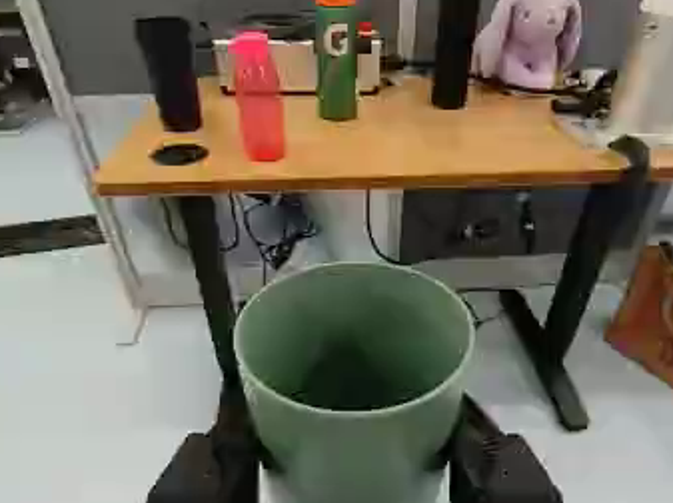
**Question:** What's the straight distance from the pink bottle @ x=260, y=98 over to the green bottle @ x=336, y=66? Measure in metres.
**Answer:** 0.228 m

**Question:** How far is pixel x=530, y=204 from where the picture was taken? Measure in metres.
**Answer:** 1.511 m

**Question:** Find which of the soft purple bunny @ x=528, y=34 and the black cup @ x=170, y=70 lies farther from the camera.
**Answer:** The soft purple bunny

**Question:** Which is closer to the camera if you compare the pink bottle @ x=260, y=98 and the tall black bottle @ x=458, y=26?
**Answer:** The pink bottle

